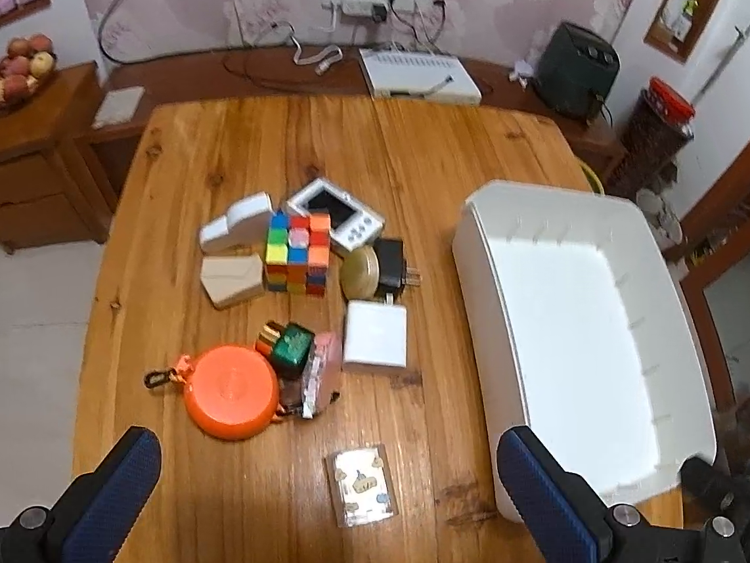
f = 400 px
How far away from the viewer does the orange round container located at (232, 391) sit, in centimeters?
Approximately 29.9 centimeters

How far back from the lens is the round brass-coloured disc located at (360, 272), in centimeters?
Approximately 35.2 centimeters

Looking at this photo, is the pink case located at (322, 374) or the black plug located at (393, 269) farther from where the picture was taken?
The black plug

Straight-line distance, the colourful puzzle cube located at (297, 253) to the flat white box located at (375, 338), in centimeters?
Approximately 9.8 centimeters

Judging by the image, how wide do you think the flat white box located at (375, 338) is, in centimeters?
Approximately 5.4 centimeters

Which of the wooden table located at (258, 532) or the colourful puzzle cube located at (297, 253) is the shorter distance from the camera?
The wooden table

